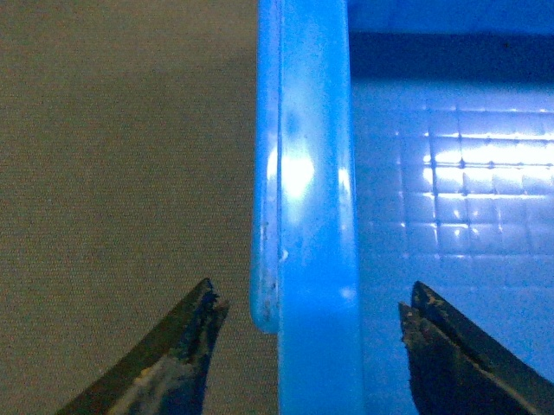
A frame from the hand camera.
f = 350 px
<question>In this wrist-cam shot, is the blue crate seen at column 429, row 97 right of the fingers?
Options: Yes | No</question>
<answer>Yes</answer>
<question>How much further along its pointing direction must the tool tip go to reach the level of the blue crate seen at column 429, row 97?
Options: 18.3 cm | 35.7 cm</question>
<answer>18.3 cm</answer>
